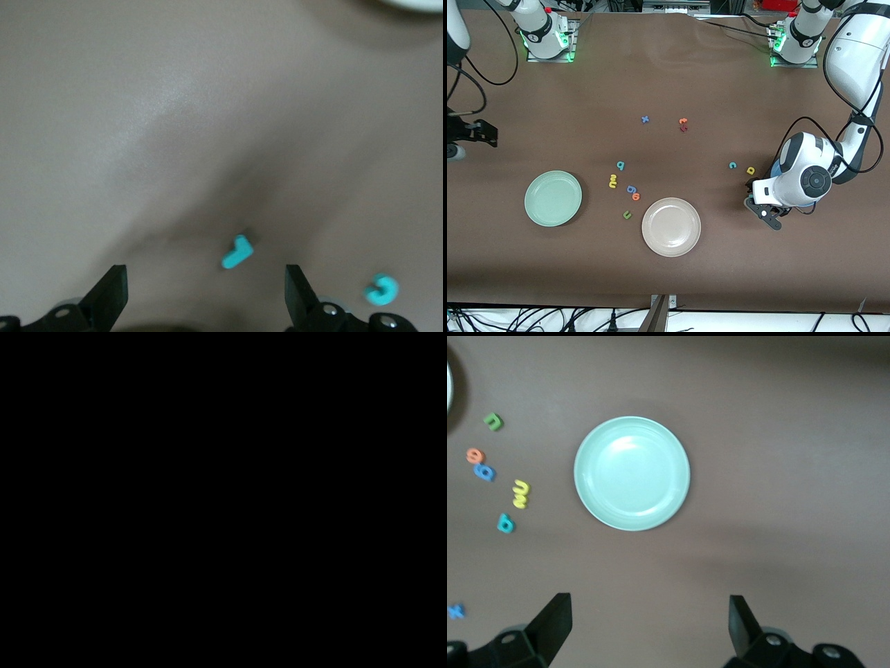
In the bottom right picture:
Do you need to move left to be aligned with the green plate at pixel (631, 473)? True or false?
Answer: true
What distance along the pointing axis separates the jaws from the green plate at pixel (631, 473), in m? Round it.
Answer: 0.33
